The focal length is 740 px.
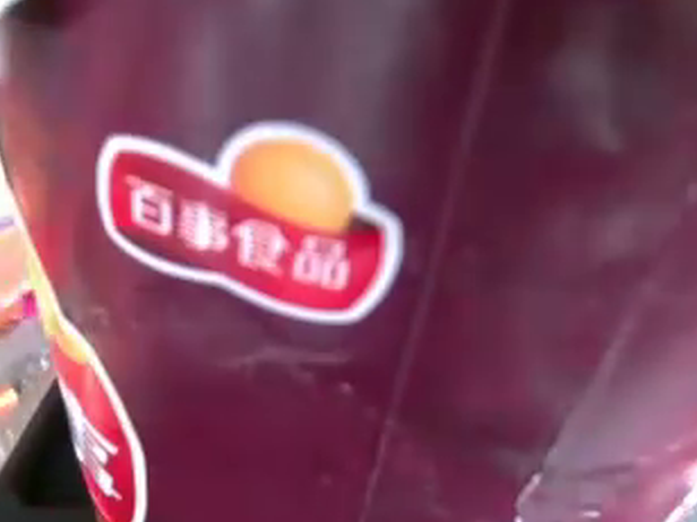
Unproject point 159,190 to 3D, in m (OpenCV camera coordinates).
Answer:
(-0.012, -0.004, 0.045)

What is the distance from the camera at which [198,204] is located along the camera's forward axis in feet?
0.15

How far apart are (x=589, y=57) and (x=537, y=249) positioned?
11 millimetres

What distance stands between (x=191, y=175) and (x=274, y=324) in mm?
11

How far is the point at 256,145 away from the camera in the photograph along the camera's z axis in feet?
0.14

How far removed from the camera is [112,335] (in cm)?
5.2

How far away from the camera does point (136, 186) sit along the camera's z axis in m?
0.05

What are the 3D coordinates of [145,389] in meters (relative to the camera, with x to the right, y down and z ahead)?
(-0.015, 0.010, 0.054)

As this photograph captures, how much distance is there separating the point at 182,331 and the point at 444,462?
0.071 feet

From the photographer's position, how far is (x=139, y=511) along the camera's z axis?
0.06 m

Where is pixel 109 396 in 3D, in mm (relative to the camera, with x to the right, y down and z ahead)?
(-19, 11, 56)

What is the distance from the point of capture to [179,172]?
44mm

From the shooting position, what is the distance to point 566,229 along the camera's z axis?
4.4 centimetres

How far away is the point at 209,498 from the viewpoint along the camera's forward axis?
0.06 meters

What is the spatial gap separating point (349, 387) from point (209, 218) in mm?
15

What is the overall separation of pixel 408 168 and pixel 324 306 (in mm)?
10

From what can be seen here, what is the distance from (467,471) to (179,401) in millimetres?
22

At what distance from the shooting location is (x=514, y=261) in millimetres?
45
